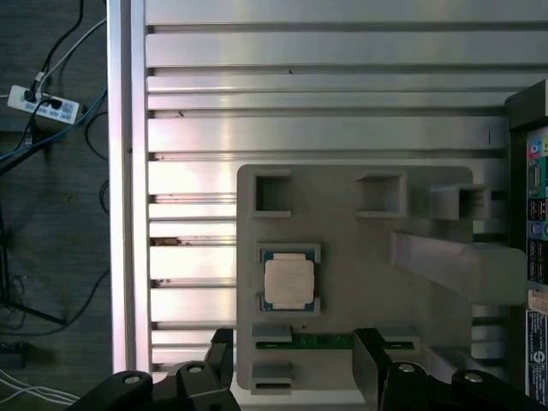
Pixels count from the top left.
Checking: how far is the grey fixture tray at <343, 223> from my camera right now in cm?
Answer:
31.0
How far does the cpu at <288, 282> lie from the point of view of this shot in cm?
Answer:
29.6
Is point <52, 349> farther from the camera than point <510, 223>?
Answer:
yes
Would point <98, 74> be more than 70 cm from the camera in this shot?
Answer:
yes
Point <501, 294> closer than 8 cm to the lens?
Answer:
no
